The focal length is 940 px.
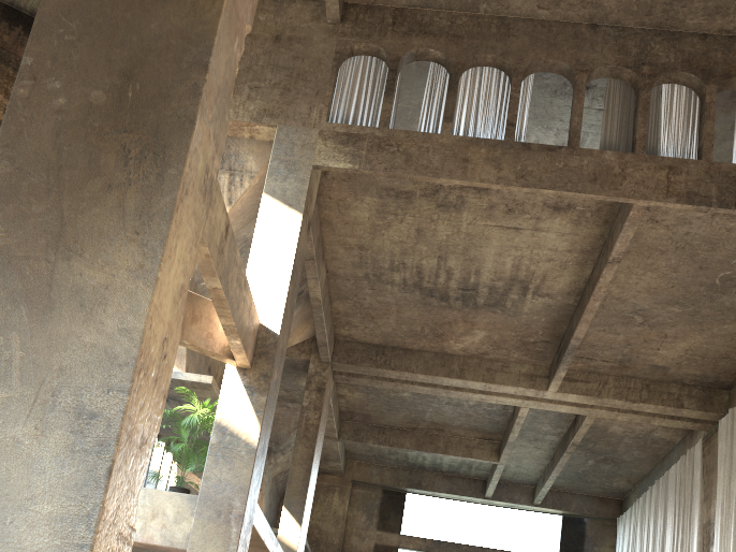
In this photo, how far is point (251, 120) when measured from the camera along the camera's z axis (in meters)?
13.8

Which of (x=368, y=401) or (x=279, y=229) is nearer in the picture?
(x=279, y=229)

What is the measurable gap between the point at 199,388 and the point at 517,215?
5.56 m

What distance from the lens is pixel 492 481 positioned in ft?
85.4

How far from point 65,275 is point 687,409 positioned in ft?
54.8

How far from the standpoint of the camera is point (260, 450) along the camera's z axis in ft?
38.5

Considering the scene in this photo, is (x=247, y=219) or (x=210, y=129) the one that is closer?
(x=210, y=129)

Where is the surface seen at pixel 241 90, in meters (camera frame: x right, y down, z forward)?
(-1.81, -2.60, 14.01)

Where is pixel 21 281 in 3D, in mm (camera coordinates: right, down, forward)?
(-1813, 26, 4918)

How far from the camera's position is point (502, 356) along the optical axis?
19.6m

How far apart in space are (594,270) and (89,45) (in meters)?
11.5

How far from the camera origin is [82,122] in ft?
17.6

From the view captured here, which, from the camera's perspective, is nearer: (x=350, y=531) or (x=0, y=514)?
(x=0, y=514)

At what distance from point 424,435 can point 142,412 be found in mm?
20376

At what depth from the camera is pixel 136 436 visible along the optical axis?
188 inches

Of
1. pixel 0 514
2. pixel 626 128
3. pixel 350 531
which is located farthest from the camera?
pixel 350 531

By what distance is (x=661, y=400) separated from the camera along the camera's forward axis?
1940 centimetres

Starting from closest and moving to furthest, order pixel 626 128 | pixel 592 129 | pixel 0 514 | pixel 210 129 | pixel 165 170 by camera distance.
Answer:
pixel 0 514 → pixel 165 170 → pixel 210 129 → pixel 626 128 → pixel 592 129

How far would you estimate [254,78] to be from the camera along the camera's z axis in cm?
1411

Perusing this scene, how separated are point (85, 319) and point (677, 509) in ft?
61.8

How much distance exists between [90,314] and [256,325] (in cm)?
730

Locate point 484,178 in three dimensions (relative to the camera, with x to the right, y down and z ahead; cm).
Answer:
(156, -128, 1325)

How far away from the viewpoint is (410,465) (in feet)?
91.2
